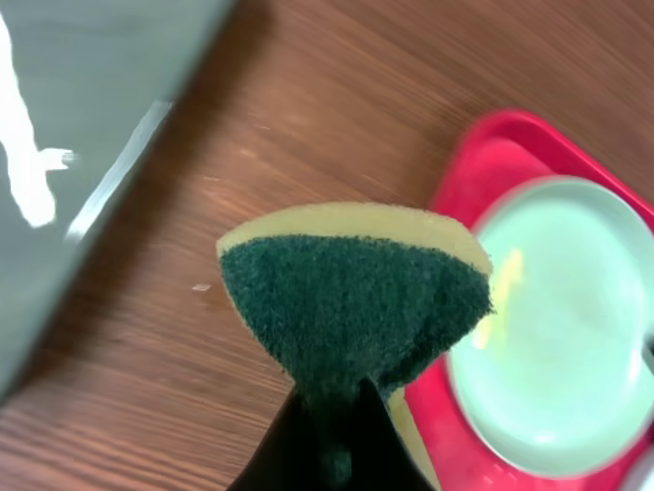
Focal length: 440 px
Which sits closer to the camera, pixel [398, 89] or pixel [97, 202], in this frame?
Pixel [97, 202]
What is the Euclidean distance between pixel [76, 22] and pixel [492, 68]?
~23.9 cm
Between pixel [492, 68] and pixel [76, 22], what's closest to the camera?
Pixel [76, 22]
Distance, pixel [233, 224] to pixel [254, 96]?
~7.0 cm
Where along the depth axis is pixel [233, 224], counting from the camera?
~23.2 cm
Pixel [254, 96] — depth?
~23.7 cm
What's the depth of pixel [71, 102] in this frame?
~20.7 cm
